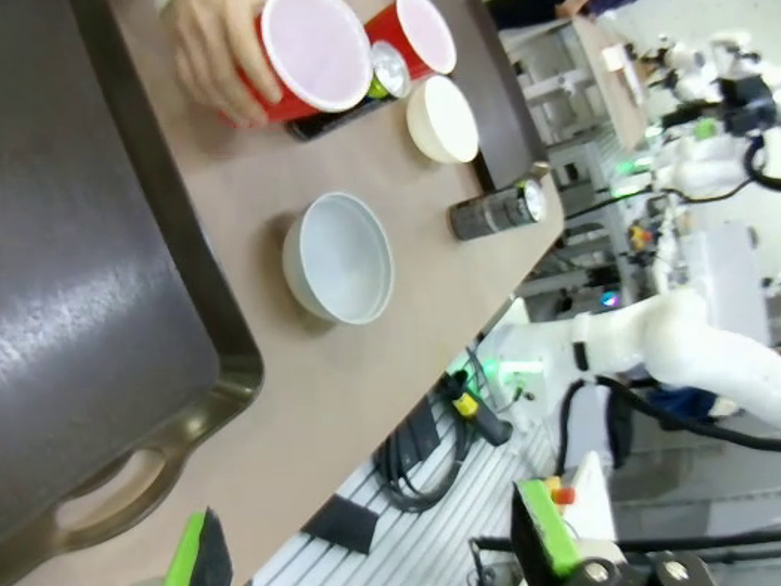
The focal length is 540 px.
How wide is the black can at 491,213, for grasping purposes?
roughly 4.4 cm

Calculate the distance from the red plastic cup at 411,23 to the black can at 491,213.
~24.4 cm

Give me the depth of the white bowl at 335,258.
It's 48.2 cm away.

